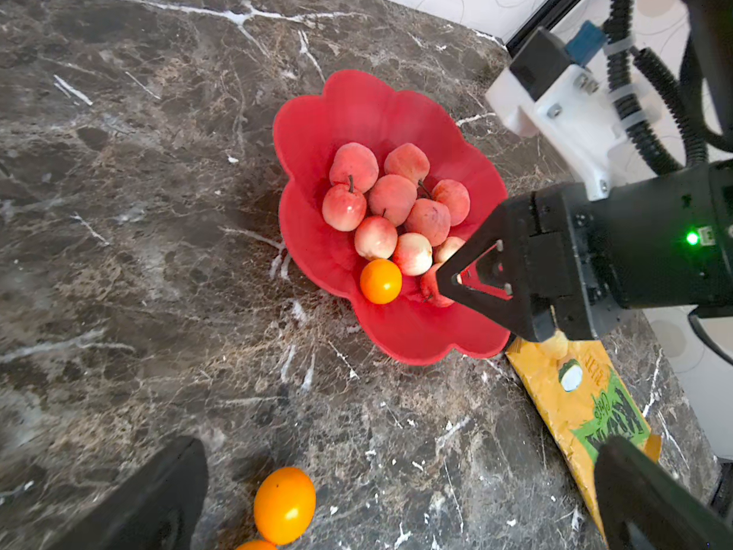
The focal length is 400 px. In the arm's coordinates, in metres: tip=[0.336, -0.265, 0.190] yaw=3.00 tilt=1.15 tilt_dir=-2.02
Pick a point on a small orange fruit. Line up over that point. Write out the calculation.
Small orange fruit: pixel (283, 501)
Going straight down, the gripper lands at: (218, 491)
Gap right in the image ≈ 0.029 m
Gap up in the image ≈ -0.005 m
Image right, in the arm's axes = (cos(yaw), sin(yaw)) = (cos(3.00), sin(3.00)) = (-0.990, 0.141)
Image up, in the arm's axes = (-sin(yaw), cos(yaw)) = (-0.141, -0.990)
Move = gap right * image right + gap up * image up = 0.029 * (-0.990, 0.141) + (-0.005) * (-0.141, -0.990) = (-0.028, 0.009) m
Target = tip + move = (0.336, -0.265) + (-0.028, 0.009) = (0.308, -0.256) m
Length of the move = sqrt((-0.028)^2 + 0.009^2) = 0.029 m
Already lined up (within 0.02 m)? 0.029 >= 0.02, so no
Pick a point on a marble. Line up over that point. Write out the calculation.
Marble: pixel (78, 308)
Going straight down, the gripper lands at: (218, 491)
Gap right in the image ≈ -0.093 m
Gap up in the image ≈ 0.079 m
Image right, in the arm's axes = (cos(yaw), sin(yaw)) = (cos(3.00), sin(3.00)) = (-0.990, 0.141)
Image up, in the arm's axes = (-sin(yaw), cos(yaw)) = (-0.141, -0.990)
Move = gap right * image right + gap up * image up = -0.093 * (-0.990, 0.141) + 0.079 * (-0.141, -0.990) = (0.081, -0.091) m
Target = tip + move = (0.336, -0.265) + (0.081, -0.091) = (0.417, -0.356) m
Length of the move = sqrt(0.081^2 + (-0.091)^2) = 0.122 m
Already lined up (within 0.02 m)? 0.122 >= 0.02, so no
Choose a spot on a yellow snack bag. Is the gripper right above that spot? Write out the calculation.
Yellow snack bag: pixel (572, 382)
Going straight down, the gripper lands at: (218, 491)
Gap right in the image ≈ 0.310 m
Gap up in the image ≈ 0.092 m
Image right, in the arm's axes = (cos(yaw), sin(yaw)) = (cos(3.00), sin(3.00)) = (-0.990, 0.141)
Image up, in the arm's axes = (-sin(yaw), cos(yaw)) = (-0.141, -0.990)
Move = gap right * image right + gap up * image up = 0.310 * (-0.990, 0.141) + 0.092 * (-0.141, -0.990) = (-0.320, -0.047) m
Target = tip + move = (0.336, -0.265) + (-0.320, -0.047) = (0.016, -0.312) m
Length of the move = sqrt((-0.320)^2 + (-0.047)^2) = 0.323 m
Lined up (within 0.02 m)? 0.323 >= 0.02, so no
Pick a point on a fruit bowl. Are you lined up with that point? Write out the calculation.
Fruit bowl: pixel (375, 115)
Going straight down, the gripper lands at: (218, 491)
Gap right in the image ≈ 0.066 m
Gap up in the image ≈ 0.287 m
Image right, in the arm's axes = (cos(yaw), sin(yaw)) = (cos(3.00), sin(3.00)) = (-0.990, 0.141)
Image up, in the arm's axes = (-sin(yaw), cos(yaw)) = (-0.141, -0.990)
Move = gap right * image right + gap up * image up = 0.066 * (-0.990, 0.141) + 0.287 * (-0.141, -0.990) = (-0.106, -0.275) m
Target = tip + move = (0.336, -0.265) + (-0.106, -0.275) = (0.230, -0.540) m
Length of the move = sqrt((-0.106)^2 + (-0.275)^2) = 0.295 m
Lined up (within 0.02 m)? 0.295 >= 0.02, so no
